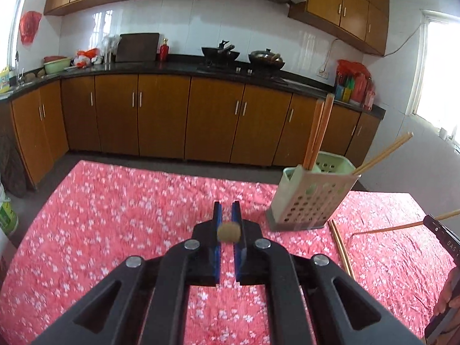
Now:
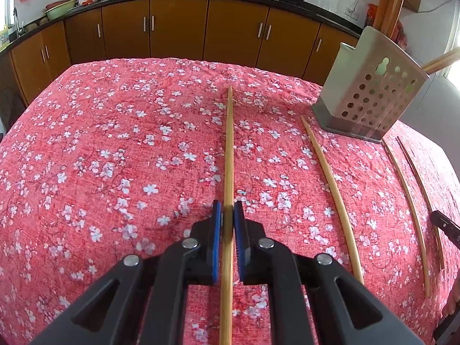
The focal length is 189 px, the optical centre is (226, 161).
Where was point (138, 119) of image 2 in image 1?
[148, 235]
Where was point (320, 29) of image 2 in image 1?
[292, 100]
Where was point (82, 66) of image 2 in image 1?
[90, 167]
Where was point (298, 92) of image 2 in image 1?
[257, 200]
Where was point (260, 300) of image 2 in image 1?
[225, 333]
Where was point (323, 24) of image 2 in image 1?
[294, 94]
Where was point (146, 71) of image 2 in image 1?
[145, 187]
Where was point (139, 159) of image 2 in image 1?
hidden
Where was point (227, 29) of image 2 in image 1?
[207, 107]
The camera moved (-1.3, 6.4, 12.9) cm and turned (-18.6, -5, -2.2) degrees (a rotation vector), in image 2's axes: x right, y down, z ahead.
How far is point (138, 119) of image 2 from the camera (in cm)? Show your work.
Same point in image 1: (148, 235)
Lens distortion: too large to triangulate
Estimated depth ≈ 17.8 cm
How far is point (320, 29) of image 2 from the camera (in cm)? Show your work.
Same point in image 1: (292, 100)
Lens distortion: too large to triangulate
Estimated depth ≈ 95.2 cm
